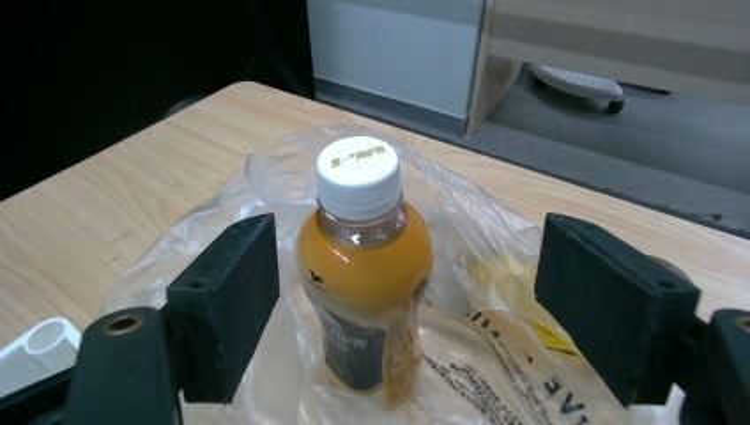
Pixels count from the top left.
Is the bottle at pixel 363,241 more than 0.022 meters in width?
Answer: Yep.
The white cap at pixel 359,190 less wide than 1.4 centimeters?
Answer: Nope.
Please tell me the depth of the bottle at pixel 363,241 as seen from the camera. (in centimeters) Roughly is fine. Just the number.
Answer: 14
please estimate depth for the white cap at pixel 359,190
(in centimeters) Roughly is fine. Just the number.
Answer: 13
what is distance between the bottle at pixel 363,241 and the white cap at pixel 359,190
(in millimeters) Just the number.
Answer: 23
